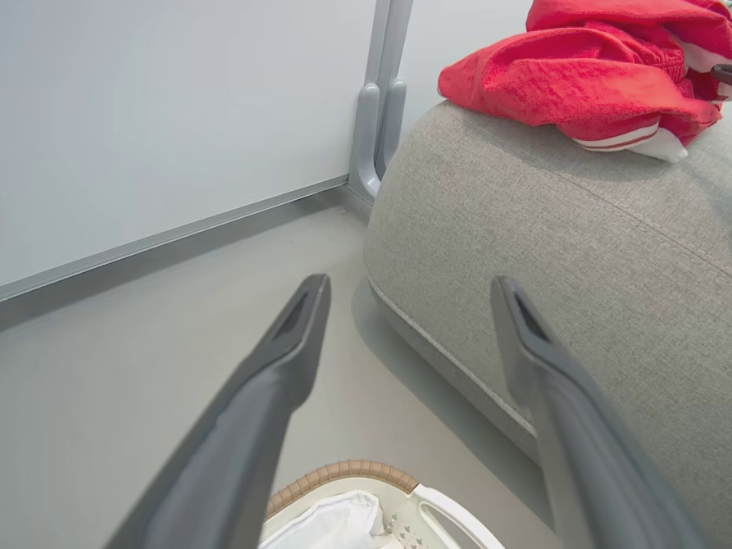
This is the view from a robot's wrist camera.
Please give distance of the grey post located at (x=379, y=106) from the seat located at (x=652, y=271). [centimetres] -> 50.2 cm
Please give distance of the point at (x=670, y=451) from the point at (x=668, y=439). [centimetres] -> 1.1 cm
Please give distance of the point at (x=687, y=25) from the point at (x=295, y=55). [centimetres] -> 41.8 cm
